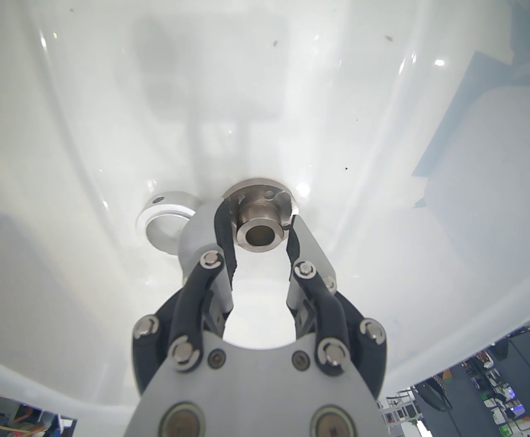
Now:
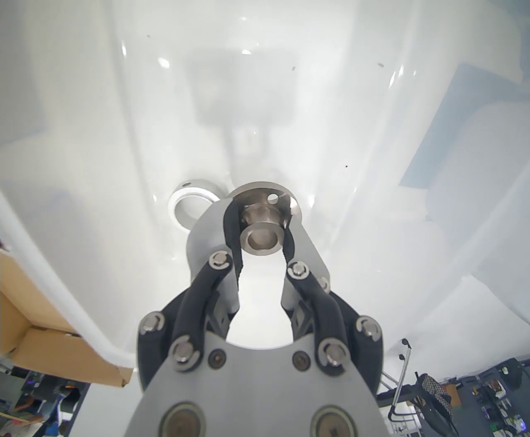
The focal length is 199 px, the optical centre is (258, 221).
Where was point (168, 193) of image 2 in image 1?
[133, 211]
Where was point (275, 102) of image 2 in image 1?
[254, 90]
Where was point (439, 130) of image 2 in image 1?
[454, 120]
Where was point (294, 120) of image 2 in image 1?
[281, 112]
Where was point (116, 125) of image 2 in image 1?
[48, 131]
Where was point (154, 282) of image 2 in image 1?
[130, 306]
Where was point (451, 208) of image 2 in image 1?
[458, 206]
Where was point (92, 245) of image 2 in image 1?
[49, 273]
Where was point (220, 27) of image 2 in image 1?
out of view
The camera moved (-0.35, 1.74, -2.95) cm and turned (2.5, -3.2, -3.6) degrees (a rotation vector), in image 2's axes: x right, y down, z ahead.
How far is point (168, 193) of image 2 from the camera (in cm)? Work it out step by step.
Match in image 1: (133, 211)
Lens distortion: small
Corrected for the turn = (133, 211) rotated by (-2.5, 3.2, 3.6) degrees = (149, 213)
Shift in y = 213 - 193 = 20 px
Pixels from centre = 213 - 221 = -8 px
Depth = (focal length * move down - pixels from centre * move ahead) / shift = (199 * 1.74 - (-8) * (-2.95)) / 20 = (346.26 - 23.6) / 20 = 322.66 / 20 = 16.1 cm
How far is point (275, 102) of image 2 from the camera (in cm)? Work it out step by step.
Match in image 1: (254, 90)
Lens distortion: small
Corrected for the turn = (254, 90) rotated by (-2.5, 3.2, 3.6) degrees = (273, 102)
Shift in x = 273 - 275 = -2 px, too small to triangulate
Depth by eye ≈ 12.9 cm
